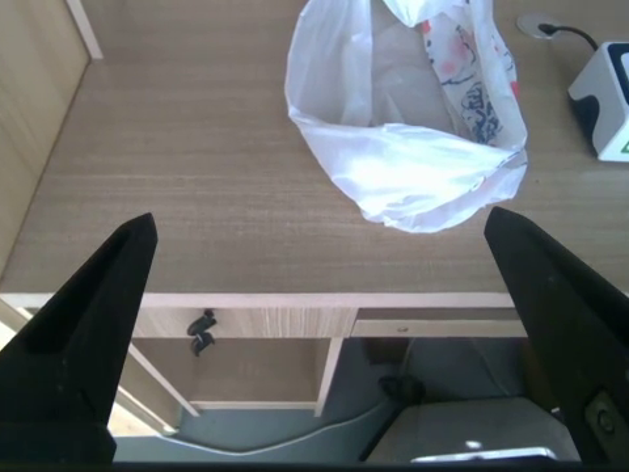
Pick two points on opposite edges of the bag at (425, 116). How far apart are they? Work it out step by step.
Physical size ≈ 21.1 cm
Edge pixels: (290, 116), (520, 116)
Size in pixels = 520 - 290 = 230 px
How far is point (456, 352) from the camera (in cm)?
103.9
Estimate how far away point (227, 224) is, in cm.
39.6
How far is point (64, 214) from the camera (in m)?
0.402
